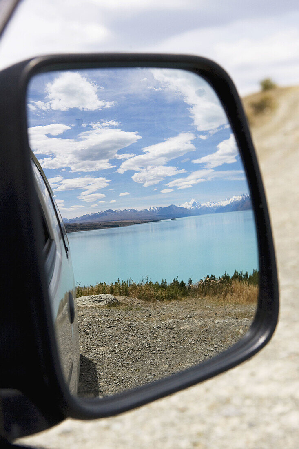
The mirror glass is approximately 12.4 cm in width.
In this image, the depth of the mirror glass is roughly 37.2 cm.
